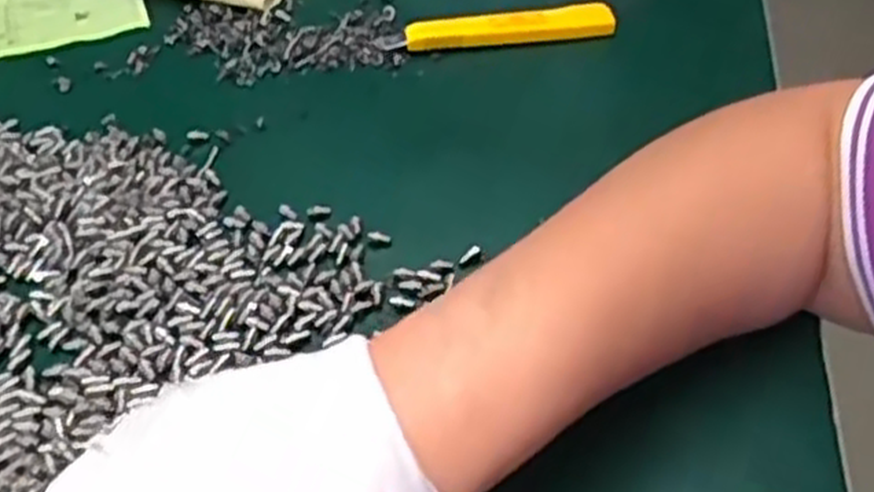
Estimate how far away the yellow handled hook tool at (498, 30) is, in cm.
48.8
